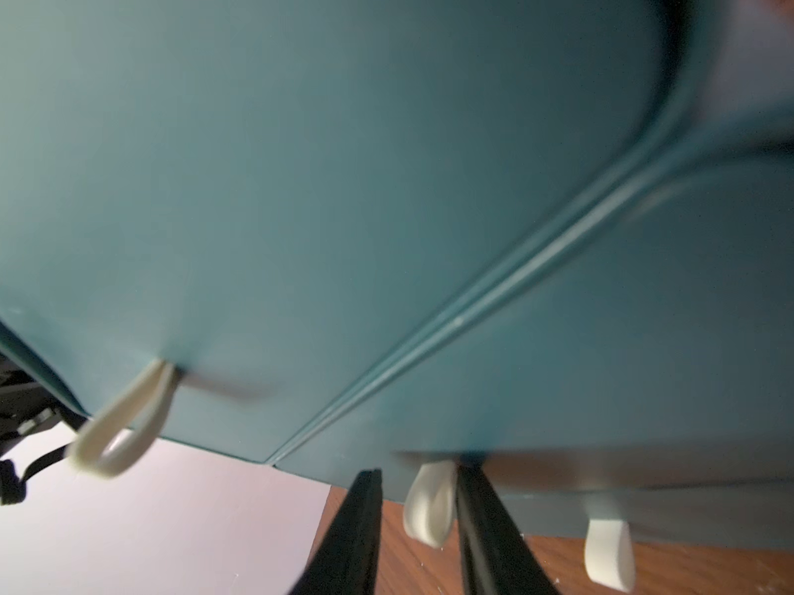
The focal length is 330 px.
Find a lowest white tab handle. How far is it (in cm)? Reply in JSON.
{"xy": [116, 416], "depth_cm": 5.7}
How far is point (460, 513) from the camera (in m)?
0.08
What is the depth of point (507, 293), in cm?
4.4
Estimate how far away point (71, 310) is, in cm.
6.2
